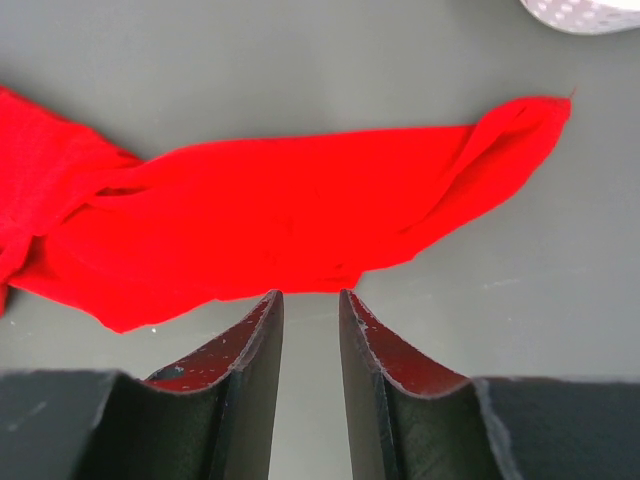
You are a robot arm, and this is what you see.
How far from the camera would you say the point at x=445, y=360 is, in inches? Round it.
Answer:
Around 11 inches.
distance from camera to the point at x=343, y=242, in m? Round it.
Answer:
It's roughly 0.27 metres from the lens.
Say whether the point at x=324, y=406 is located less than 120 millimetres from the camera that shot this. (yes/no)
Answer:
no
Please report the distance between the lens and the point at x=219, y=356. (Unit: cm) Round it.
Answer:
Maybe 8 centimetres.
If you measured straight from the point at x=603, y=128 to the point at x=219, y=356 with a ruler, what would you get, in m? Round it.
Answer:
Around 0.27 metres.
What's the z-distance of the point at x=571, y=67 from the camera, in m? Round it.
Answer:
The point at x=571, y=67 sits about 0.24 metres away.
